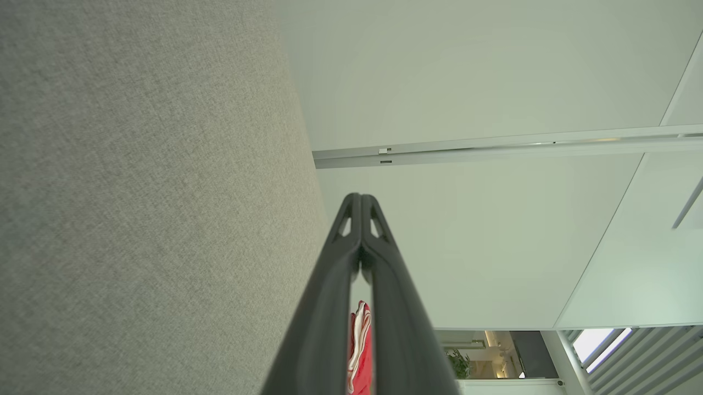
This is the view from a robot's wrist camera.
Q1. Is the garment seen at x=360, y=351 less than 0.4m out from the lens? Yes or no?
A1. No

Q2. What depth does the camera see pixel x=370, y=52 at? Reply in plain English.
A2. The estimated depth of pixel x=370, y=52 from the camera is 0.624m.

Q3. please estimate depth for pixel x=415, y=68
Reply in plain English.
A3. The camera sees pixel x=415, y=68 at a depth of 0.638m.

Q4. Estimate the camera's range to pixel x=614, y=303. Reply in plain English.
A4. Pixel x=614, y=303 sits 1.105m from the camera.

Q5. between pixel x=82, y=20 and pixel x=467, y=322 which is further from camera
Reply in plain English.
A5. For pixel x=82, y=20 versus pixel x=467, y=322, the deeper object is pixel x=467, y=322.

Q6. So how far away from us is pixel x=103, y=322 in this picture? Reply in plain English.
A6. From the lens, pixel x=103, y=322 is about 0.117m away.

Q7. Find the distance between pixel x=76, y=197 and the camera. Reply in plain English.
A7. From the viewpoint of this photo, pixel x=76, y=197 is 0.107m away.

